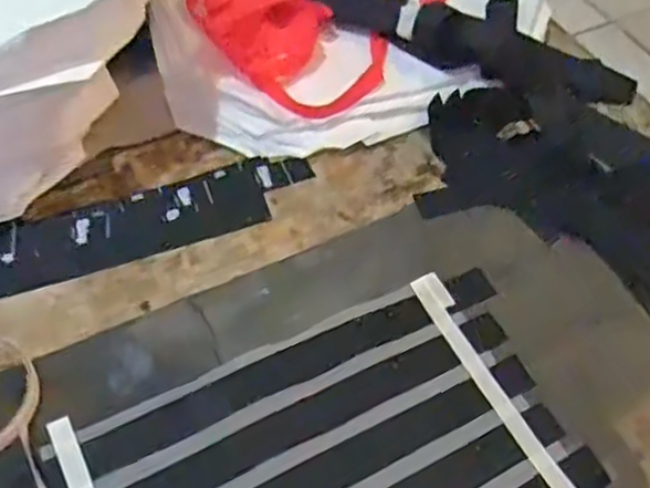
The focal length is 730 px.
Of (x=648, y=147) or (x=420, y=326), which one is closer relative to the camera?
(x=420, y=326)

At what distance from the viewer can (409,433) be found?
1.520 feet

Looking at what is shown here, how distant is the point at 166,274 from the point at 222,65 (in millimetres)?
184

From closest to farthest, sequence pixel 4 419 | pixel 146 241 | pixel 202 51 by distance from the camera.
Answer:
pixel 4 419 → pixel 146 241 → pixel 202 51

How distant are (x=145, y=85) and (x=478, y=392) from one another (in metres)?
0.367

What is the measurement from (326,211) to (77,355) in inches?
7.78

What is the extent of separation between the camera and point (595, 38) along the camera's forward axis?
1329 millimetres

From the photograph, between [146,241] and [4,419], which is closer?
[4,419]

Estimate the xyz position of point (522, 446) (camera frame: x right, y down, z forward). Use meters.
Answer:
(0.119, 0.122, 0.438)

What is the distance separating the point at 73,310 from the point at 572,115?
0.408m

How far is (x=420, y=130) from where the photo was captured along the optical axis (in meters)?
0.597

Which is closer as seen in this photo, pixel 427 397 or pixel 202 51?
pixel 427 397

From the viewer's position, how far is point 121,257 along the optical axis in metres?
0.533

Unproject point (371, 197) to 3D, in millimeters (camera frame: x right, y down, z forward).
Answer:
(37, -36, 565)

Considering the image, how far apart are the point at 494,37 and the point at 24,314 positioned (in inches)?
16.54

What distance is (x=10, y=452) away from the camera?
0.439m

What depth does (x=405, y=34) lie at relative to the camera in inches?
24.61

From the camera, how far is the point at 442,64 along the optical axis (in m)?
0.627

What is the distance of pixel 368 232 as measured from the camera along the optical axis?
545 millimetres

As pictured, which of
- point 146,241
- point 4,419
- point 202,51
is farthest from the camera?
point 202,51

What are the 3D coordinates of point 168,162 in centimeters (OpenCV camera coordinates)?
(-12.1, -6.4, 58.3)

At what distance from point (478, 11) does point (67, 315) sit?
0.414m

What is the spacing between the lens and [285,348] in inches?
19.22
